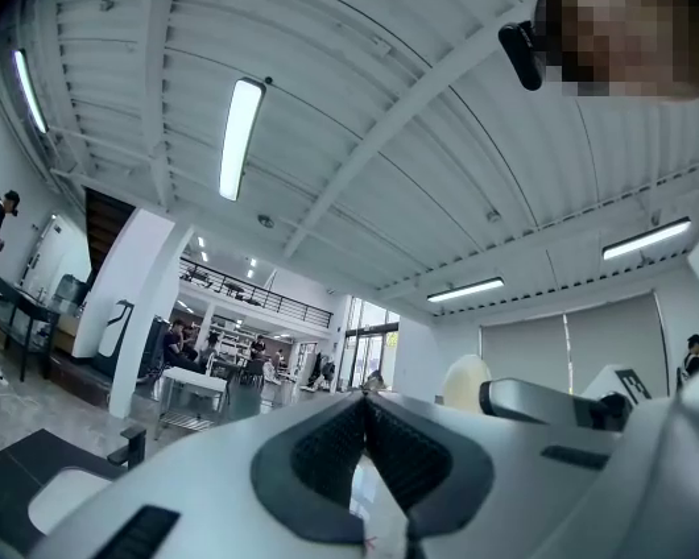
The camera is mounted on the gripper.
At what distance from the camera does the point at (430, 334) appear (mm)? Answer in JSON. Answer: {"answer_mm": 4580}
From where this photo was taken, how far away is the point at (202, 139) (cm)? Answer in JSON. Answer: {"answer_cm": 146.6}
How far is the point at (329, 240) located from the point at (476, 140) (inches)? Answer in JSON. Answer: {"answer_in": 70.6}
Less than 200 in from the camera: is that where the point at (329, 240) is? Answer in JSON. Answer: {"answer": true}
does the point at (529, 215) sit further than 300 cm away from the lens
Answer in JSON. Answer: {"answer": false}
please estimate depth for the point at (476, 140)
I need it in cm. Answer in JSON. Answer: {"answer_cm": 117.3}
